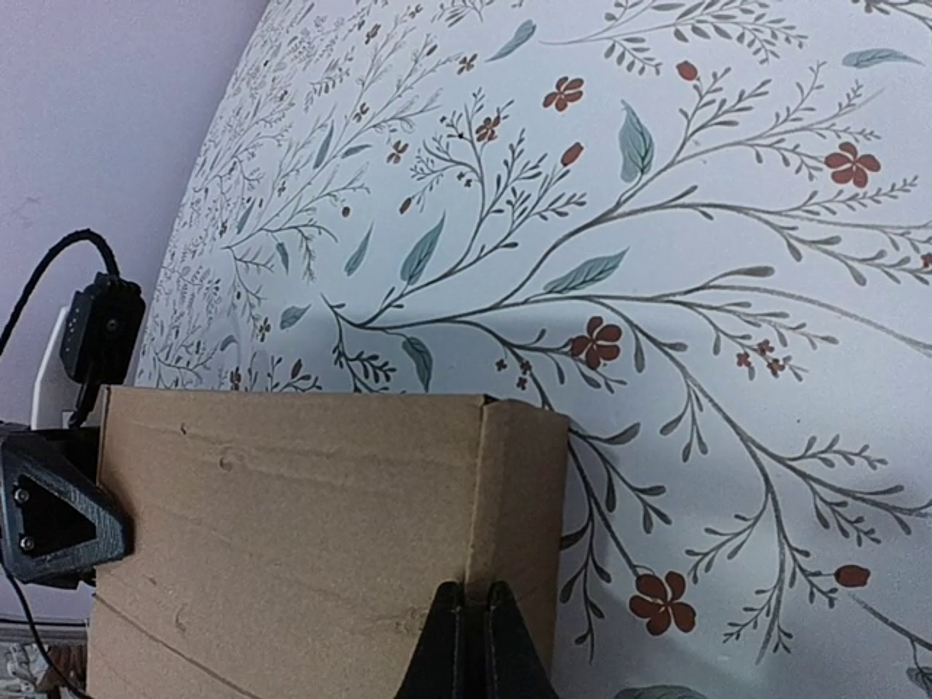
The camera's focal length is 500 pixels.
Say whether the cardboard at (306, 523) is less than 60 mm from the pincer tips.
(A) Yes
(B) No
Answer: A
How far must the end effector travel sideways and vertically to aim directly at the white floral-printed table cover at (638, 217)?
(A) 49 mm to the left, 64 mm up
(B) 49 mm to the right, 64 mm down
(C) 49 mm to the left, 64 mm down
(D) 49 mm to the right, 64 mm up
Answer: D
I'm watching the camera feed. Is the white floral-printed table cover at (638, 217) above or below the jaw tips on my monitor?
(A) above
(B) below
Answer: A
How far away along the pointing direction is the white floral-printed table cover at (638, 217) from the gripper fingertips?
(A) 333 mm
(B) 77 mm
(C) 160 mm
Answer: B
